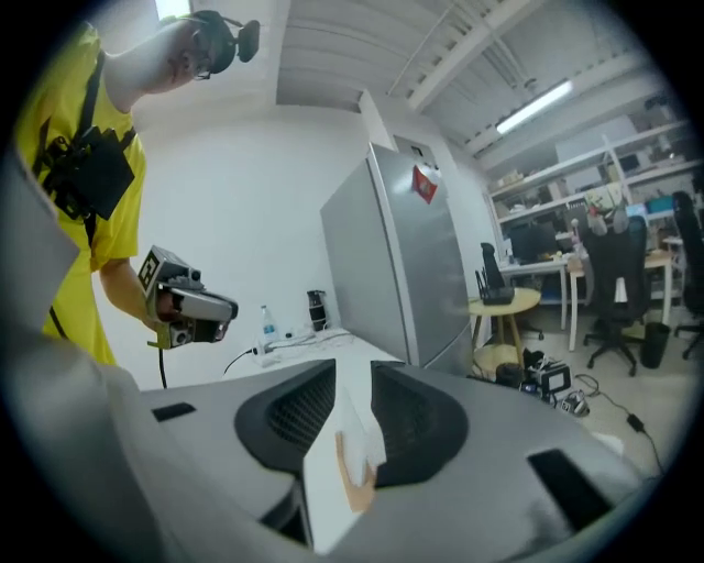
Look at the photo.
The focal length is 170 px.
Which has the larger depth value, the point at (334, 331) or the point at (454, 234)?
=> The point at (334, 331)
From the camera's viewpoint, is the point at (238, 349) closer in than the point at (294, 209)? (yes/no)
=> Yes
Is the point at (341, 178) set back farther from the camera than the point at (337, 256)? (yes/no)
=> Yes
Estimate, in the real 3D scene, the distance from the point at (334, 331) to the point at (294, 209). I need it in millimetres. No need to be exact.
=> About 828 mm
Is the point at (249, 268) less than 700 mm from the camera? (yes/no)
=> No
